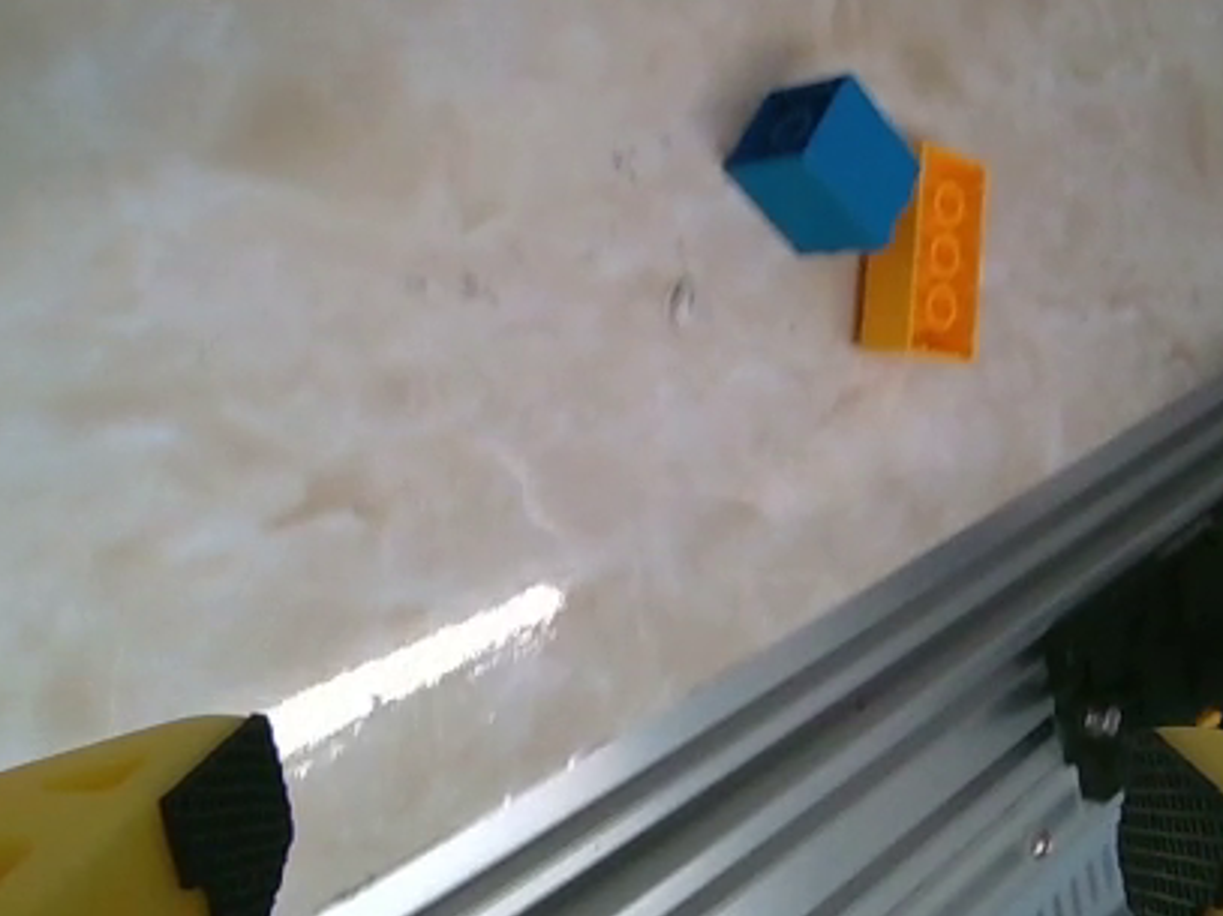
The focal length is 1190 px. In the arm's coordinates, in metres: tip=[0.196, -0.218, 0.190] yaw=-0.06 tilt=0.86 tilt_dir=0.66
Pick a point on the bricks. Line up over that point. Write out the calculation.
Bricks: pixel (821, 160)
Going straight down, the gripper lands at: (95, 569)
Error right in the image ≈ 0.163 m
Error up in the image ≈ 0.099 m
Image right, in the arm's axes = (cos(yaw), sin(yaw)) = (cos(-0.06), sin(-0.06)) = (0.998, -0.060)
Image up, in the arm's axes = (-sin(yaw), cos(yaw)) = (0.060, 0.998)
Move = error right * image right + error up * image up = 0.163 * (0.998, -0.060) + 0.099 * (0.060, 0.998) = (0.169, 0.089) m
Goal = tip + move = (0.196, -0.218) + (0.169, 0.089) = (0.365, -0.129) m
Length of the move = sqrt(0.169^2 + 0.089^2) = 0.191 m
Lined up to begin with (within 0.02 m)? 0.191 >= 0.02, so no
